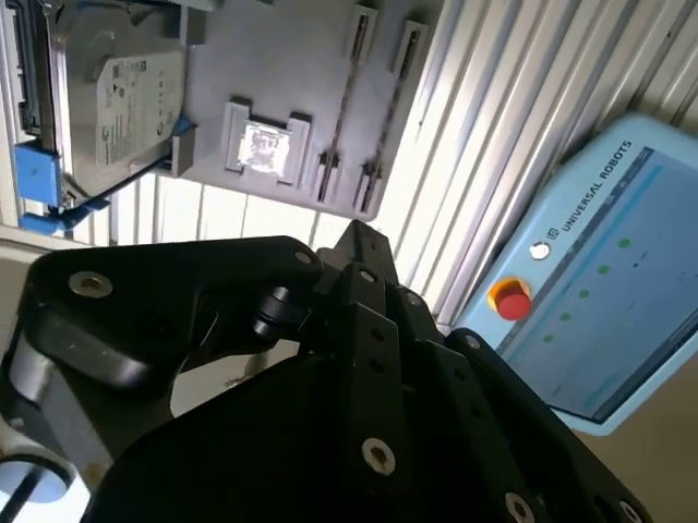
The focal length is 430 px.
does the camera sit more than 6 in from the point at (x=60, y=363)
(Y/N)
N

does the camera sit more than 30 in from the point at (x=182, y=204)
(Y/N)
N

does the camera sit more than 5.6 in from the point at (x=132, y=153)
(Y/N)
Y

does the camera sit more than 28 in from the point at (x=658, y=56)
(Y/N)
N

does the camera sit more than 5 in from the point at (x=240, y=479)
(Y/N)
N

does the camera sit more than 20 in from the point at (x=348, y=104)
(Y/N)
N

